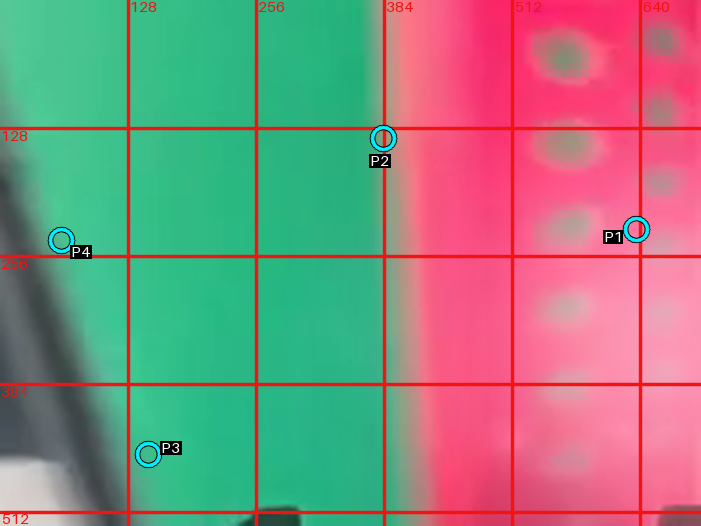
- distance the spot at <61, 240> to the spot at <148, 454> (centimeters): 3.8
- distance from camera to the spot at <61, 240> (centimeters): 18.8
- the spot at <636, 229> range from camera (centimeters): 12.8
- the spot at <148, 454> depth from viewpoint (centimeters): 19.0
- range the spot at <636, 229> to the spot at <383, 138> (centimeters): 4.2
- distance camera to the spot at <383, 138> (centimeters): 15.7
